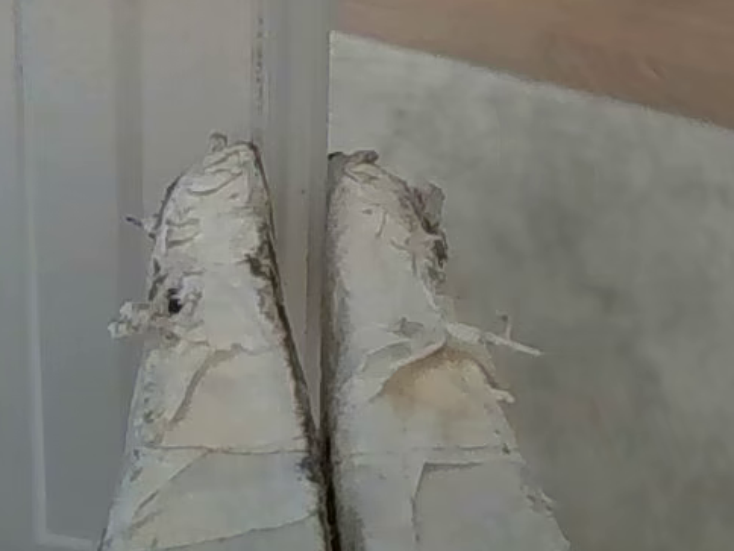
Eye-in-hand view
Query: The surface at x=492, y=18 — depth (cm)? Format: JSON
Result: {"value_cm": 105.5}
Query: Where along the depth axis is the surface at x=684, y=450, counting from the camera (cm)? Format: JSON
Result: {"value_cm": 83.0}
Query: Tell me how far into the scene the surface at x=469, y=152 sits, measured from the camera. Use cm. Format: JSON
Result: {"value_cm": 96.0}
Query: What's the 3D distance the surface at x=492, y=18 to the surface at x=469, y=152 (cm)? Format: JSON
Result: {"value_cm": 18.3}
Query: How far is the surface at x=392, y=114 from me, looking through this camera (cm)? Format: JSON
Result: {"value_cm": 98.0}
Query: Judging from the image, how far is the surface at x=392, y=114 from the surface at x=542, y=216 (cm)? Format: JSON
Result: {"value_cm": 17.8}
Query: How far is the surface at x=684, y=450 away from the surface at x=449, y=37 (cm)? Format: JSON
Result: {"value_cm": 47.0}
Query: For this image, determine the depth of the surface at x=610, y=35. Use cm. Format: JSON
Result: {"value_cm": 104.6}
